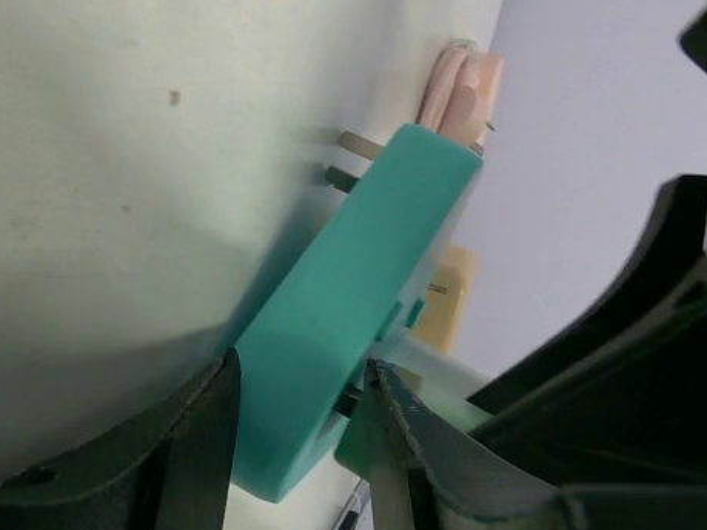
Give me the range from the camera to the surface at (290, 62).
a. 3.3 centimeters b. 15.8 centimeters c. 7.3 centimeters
b

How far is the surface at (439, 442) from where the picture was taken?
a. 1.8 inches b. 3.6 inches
b

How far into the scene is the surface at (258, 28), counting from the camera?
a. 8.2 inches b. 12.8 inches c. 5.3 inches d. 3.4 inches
c

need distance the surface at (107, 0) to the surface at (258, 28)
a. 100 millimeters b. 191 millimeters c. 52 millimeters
c

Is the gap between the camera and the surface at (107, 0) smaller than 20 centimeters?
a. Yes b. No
a

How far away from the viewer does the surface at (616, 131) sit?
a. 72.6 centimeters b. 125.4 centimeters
a

